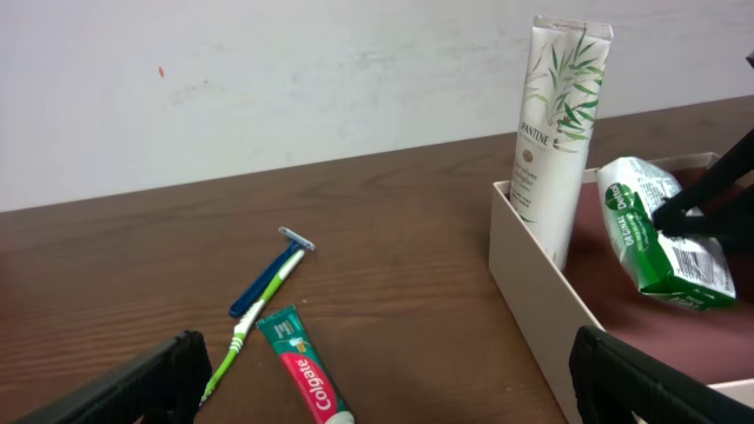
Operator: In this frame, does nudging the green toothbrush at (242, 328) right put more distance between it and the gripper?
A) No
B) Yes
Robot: A) No
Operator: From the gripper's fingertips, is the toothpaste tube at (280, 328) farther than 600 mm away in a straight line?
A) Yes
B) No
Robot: B) No
